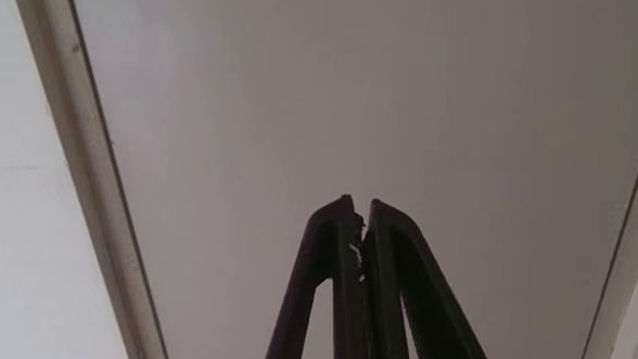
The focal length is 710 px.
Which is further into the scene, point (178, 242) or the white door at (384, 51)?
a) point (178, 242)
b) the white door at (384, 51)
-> a
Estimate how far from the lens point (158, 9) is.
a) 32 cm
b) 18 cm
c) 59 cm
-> c
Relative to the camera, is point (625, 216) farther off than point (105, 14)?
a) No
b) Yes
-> b
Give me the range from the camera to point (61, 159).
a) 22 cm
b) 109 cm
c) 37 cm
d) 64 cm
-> d
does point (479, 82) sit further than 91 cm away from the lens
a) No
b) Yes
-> a
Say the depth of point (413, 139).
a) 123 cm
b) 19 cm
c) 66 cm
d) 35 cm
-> c
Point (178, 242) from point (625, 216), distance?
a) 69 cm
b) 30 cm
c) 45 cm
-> c
